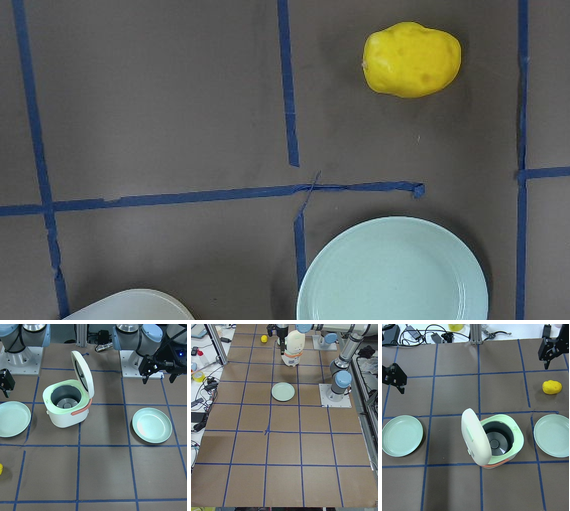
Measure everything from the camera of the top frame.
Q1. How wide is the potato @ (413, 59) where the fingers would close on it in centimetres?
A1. Somewhere near 9.0 cm.

